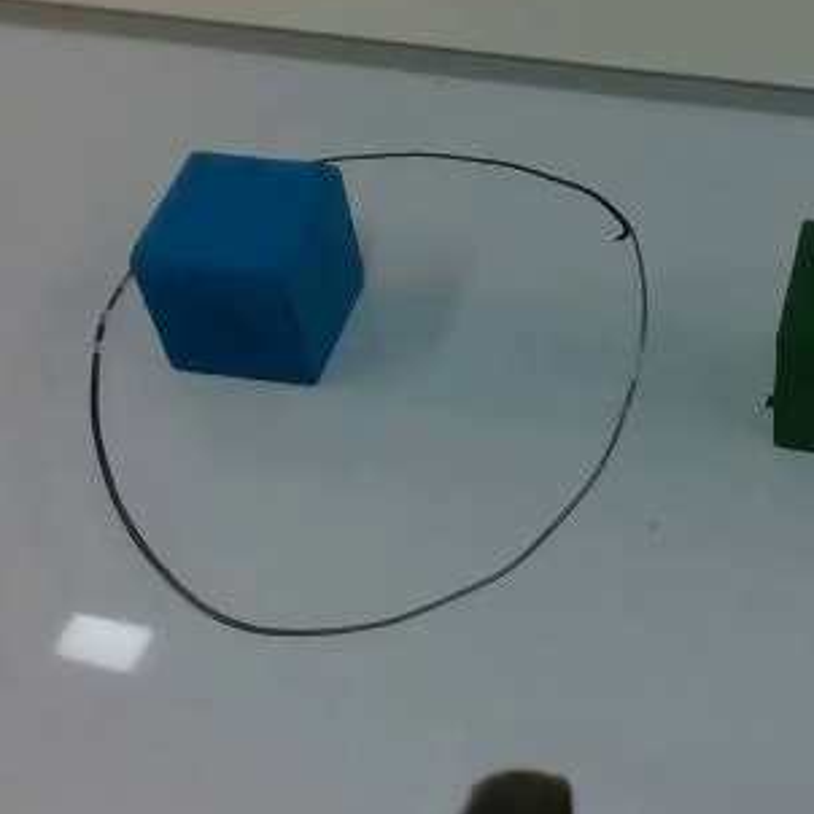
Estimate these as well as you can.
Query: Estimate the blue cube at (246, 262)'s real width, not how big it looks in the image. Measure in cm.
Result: 7.4 centimetres
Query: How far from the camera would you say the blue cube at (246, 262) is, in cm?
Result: 47.5 centimetres
